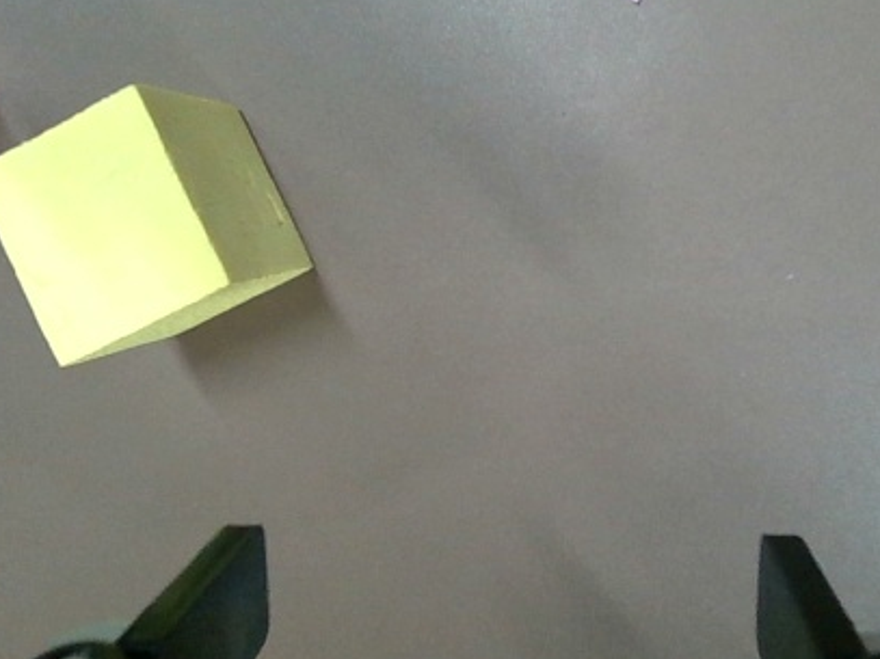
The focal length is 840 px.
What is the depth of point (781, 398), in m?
0.280
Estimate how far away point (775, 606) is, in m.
0.138
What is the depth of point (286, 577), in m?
0.304
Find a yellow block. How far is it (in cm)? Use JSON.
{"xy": [137, 219], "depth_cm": 23.7}
